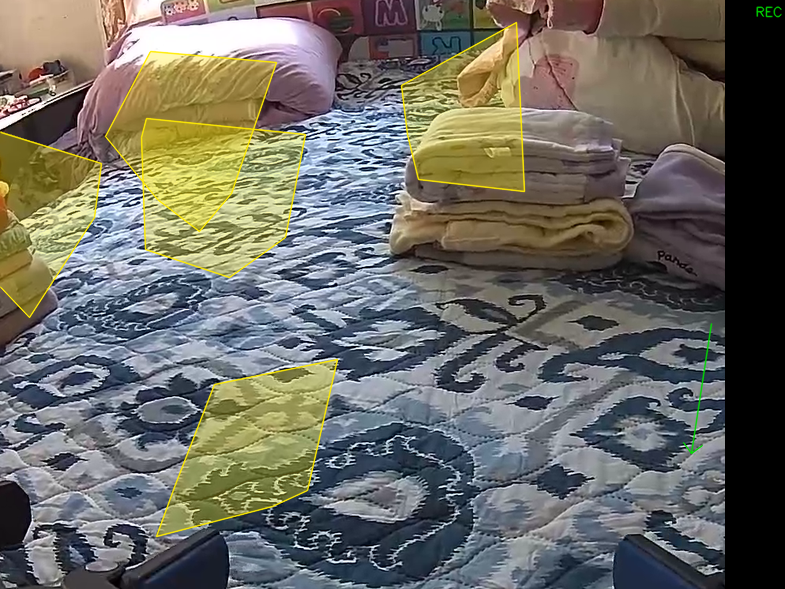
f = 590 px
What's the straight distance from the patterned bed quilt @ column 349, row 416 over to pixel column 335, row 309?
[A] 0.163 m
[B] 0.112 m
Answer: [A] 0.163 m
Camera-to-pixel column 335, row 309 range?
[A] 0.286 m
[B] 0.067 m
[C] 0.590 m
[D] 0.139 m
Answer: [C] 0.590 m
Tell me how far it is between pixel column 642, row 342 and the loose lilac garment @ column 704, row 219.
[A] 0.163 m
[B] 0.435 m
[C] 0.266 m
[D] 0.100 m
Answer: [A] 0.163 m
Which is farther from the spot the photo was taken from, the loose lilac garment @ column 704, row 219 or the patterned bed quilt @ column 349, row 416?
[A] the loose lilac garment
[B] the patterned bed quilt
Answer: [A] the loose lilac garment
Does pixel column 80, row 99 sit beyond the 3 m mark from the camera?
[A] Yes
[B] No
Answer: [B] No
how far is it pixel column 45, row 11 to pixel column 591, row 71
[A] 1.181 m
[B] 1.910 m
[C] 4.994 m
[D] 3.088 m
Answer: [B] 1.910 m
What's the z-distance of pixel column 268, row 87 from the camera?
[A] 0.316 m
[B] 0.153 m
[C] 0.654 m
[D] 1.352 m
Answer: [D] 1.352 m
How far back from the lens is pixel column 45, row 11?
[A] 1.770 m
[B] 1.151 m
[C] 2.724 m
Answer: [A] 1.770 m
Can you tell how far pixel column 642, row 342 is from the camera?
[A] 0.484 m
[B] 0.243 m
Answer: [A] 0.484 m
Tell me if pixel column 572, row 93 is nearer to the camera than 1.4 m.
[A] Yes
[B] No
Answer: [A] Yes
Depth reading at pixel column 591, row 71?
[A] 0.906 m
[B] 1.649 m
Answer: [A] 0.906 m
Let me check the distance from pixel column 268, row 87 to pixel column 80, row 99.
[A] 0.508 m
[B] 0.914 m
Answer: [B] 0.914 m
